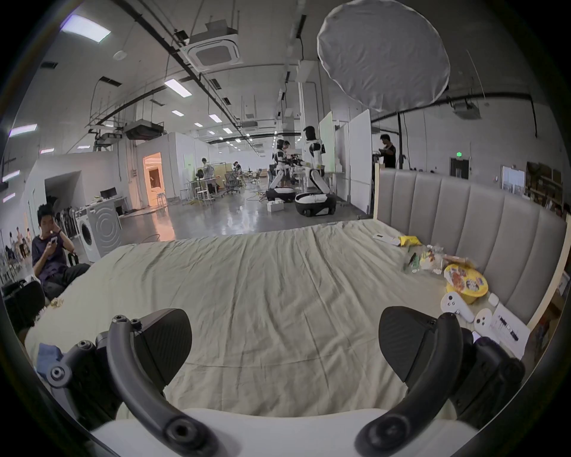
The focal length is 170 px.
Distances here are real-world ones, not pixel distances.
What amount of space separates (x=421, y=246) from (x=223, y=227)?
9.349 ft

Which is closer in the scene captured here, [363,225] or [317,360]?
[317,360]

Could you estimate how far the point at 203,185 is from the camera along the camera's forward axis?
5.578m

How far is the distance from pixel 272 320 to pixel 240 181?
670.6 cm

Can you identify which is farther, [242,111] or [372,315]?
[242,111]

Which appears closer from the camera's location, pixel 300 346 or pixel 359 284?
pixel 300 346

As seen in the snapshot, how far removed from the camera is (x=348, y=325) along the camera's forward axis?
0.356 metres

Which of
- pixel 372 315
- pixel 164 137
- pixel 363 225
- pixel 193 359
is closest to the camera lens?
pixel 193 359

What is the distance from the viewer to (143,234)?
2792 mm

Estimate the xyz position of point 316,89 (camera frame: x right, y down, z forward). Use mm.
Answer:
(1120, -5026, 4659)

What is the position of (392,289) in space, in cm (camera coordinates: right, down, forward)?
(33.4, 19.3, 44.1)

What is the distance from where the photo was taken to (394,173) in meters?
0.804

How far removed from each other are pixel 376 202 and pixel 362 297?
80.7 cm

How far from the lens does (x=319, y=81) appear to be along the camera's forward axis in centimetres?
455.8

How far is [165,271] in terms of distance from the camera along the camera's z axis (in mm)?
596

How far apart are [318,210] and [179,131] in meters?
7.297

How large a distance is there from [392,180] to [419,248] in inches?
16.82

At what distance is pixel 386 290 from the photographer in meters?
0.443

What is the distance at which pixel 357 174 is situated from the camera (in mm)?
2844

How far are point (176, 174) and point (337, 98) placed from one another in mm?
7220

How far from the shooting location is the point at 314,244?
0.798 meters

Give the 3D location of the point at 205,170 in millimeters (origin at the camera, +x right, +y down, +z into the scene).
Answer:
(-2914, -2108, 5500)

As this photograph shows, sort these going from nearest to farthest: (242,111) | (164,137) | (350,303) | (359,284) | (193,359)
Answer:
(193,359) < (350,303) < (359,284) < (164,137) < (242,111)
